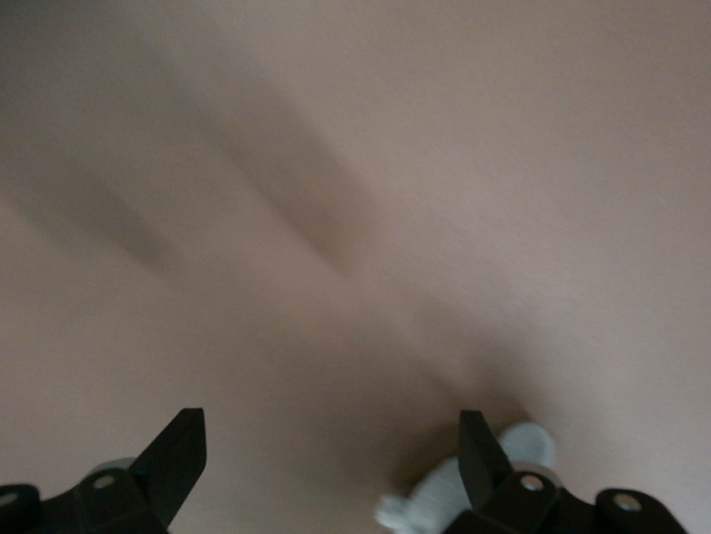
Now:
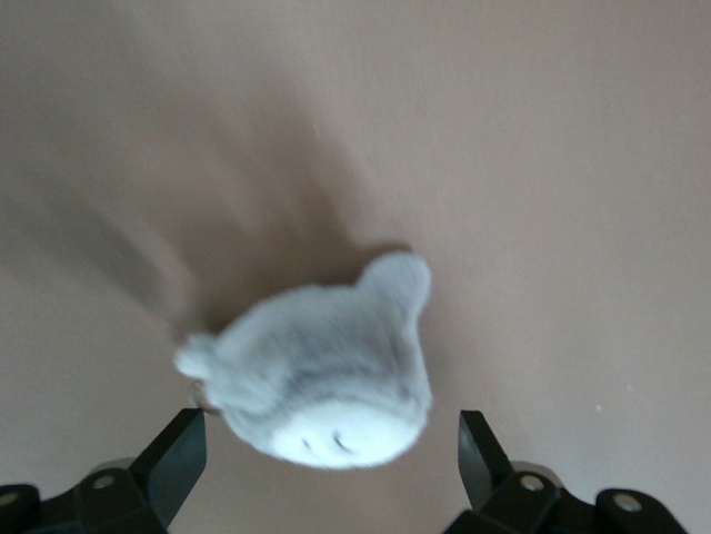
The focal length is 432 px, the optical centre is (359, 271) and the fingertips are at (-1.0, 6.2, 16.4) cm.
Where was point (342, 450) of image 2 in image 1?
out of view
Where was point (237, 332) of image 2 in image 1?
[418, 500]
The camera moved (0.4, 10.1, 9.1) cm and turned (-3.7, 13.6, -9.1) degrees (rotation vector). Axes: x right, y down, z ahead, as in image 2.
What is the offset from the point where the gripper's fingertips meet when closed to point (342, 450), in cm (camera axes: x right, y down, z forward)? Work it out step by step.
Same point in image 1: out of view, so can't triangulate
Depth by eye: about 19.3 cm
Right of the camera = (x - centre x) * depth / focal length = (342 - 359) * 19.3 / 432 = -0.8 cm
Down from the camera = (y - centre y) * depth / focal length = (450 - 271) * 19.3 / 432 = 8.0 cm
Offset = (right, down, depth) - fingertips = (-0.8, 8.0, 19.3) - (-1.0, 6.2, 16.4) = (0.2, 1.8, 2.9) cm
Between the fingers? no
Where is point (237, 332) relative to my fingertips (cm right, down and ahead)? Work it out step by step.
Same point in image 1: (418, 500)
Lens distortion: small
Corrected for the turn = (418, 500) rotated by (3.7, -13.6, 9.1) degrees = (281, 465)
Parallax in y = 465 - 332 = 133 px
Pixels from centre = 465 - 271 = 194 px
Depth = (focal length * move down - pixels from centre * move ahead) / parallax = (432 * 10.1 - 194 * 9.1) / 133 = (4363.2 - 1765.4) / 133 = 2597.8 / 133 = 19.5 cm
Right of the camera = (x - centre x) * depth / focal length = (237 - 359) * 19.5 / 432 = -5.5 cm
Down from the camera = (y - centre y) * depth / focal length = (332 - 271) * 19.5 / 432 = 2.8 cm
Offset = (right, down, depth) - fingertips = (-5.5, 2.8, 19.5) - (-1.0, 6.2, 16.4) = (-4.5, -3.4, 3.1) cm
Between the fingers? no
